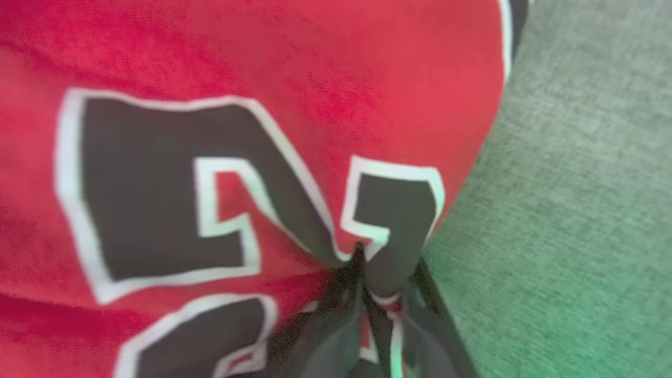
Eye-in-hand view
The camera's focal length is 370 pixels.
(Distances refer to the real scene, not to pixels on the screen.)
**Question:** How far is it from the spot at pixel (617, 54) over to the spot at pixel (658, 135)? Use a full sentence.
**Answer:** The spot at pixel (617, 54) and the spot at pixel (658, 135) are 16 mm apart.

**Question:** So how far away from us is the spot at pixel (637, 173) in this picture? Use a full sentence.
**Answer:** The estimated depth of the spot at pixel (637, 173) from the camera is 63 mm.

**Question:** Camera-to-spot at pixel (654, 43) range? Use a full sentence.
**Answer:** From the lens, the spot at pixel (654, 43) is about 58 mm away.

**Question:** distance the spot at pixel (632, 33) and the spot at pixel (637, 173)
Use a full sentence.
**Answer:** A straight line from the spot at pixel (632, 33) to the spot at pixel (637, 173) would be 25 mm long.

